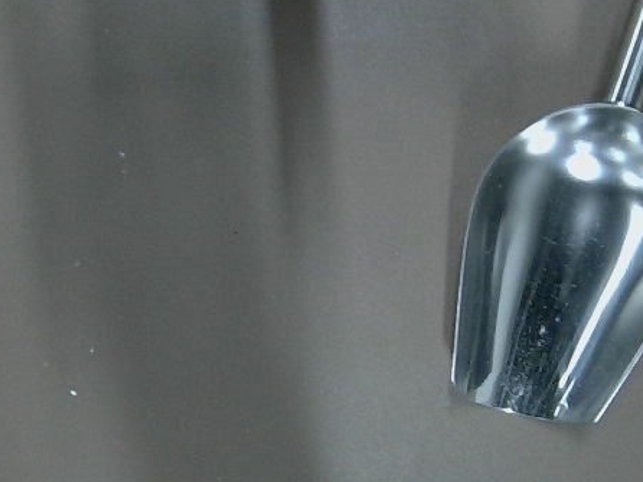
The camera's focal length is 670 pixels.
Query: please estimate depth for pixel x=353, y=341
In cm, please.
Result: 32.1 cm
Query: Tell me if pixel x=130, y=417 is beyond 20 cm from the camera. True or false?
Result: true
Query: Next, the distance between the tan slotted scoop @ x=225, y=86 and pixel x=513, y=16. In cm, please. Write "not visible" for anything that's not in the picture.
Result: not visible
Query: Find the metal scoop and give the pixel. Write "not visible" for anything that's not in the picture.
Result: x=586, y=282
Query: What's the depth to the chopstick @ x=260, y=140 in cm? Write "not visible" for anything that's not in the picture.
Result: not visible
